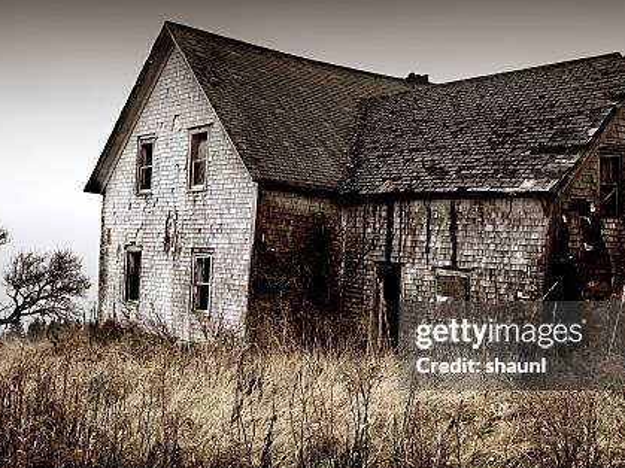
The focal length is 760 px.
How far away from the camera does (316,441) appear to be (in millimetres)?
5599

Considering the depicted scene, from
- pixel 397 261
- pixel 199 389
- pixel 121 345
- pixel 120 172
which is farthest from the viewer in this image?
pixel 120 172

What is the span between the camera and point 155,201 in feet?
59.9

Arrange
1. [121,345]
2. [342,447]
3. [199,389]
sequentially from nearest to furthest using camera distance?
[342,447] → [199,389] → [121,345]

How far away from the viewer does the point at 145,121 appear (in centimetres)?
1878

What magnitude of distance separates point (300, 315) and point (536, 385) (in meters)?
6.87

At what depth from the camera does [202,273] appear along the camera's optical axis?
1713 centimetres

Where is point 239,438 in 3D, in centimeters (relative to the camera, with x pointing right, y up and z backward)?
(-58, -164, -607)

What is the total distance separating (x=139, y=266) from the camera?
18.9 meters

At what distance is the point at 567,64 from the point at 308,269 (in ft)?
23.0

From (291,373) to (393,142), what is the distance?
954cm

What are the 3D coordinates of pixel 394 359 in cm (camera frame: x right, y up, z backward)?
(103, -158, -954)

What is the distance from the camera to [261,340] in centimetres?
1389

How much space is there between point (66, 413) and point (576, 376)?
5.32m

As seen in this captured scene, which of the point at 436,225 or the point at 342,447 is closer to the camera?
the point at 342,447

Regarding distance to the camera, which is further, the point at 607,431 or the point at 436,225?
the point at 436,225

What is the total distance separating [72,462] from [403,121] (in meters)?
13.9

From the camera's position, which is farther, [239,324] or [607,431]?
[239,324]

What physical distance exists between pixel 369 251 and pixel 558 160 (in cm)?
443

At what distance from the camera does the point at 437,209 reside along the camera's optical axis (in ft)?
48.4

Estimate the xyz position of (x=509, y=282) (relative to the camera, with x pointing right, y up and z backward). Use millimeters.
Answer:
(3506, -863, -13534)

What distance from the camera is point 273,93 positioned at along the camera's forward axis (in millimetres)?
18197

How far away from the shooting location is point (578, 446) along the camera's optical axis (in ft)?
17.0
